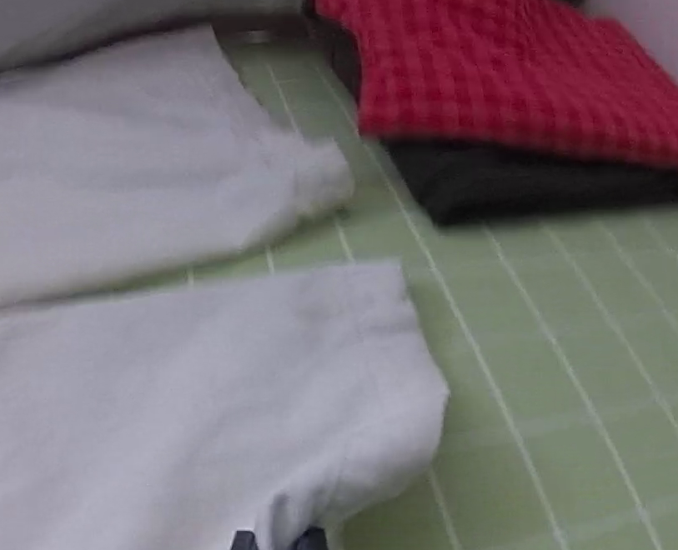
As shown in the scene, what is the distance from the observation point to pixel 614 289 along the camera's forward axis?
0.967ft

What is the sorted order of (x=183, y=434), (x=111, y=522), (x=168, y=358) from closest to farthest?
(x=111, y=522) < (x=183, y=434) < (x=168, y=358)

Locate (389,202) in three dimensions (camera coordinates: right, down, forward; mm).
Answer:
(28, -40, 339)

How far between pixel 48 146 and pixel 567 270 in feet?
1.09

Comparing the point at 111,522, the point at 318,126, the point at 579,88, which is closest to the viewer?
the point at 111,522

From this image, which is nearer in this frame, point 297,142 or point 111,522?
point 111,522

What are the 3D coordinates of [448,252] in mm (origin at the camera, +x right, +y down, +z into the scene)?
(54, -12, 307)

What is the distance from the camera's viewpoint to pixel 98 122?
16.22 inches

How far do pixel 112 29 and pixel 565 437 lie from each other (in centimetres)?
47.0

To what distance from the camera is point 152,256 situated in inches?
11.49

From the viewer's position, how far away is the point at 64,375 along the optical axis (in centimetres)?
22.9

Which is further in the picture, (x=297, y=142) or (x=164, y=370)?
(x=297, y=142)

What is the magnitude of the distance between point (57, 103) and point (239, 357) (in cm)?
32.6

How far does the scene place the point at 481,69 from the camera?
34.1 centimetres

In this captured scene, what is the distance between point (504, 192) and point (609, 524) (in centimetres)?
18.0

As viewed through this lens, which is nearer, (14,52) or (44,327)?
(44,327)

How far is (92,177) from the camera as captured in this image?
35.4 cm

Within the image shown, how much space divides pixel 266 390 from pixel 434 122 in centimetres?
18.8

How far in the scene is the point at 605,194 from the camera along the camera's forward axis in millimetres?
340

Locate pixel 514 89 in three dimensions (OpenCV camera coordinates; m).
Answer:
(0.099, -0.107, 0.332)

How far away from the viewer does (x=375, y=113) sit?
1.094 ft

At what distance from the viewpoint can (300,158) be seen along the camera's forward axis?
0.32 meters
